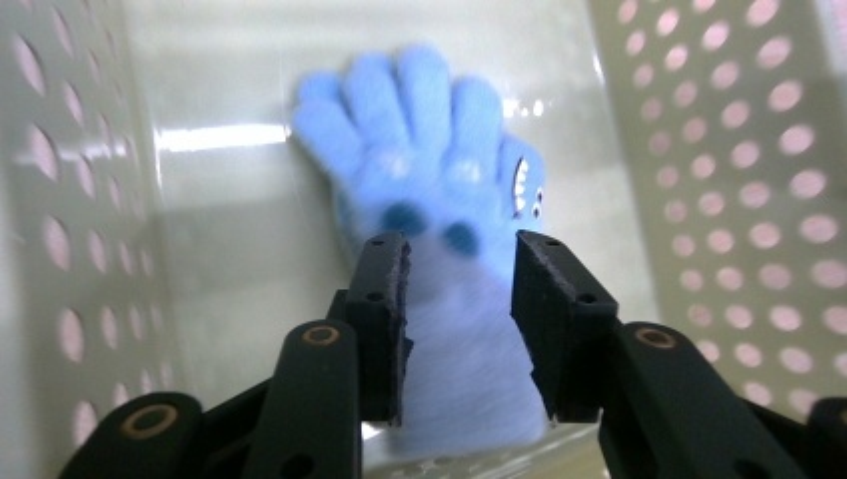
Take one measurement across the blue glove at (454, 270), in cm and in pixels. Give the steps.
Actual size ≈ 13.6 cm
Edges: (392, 59), (506, 446)
Apparent size = √((506 − 392)² + (446 − 59)²) = 403 px
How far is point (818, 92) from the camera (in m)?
0.14
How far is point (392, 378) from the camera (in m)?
0.08
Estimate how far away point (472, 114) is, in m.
0.16
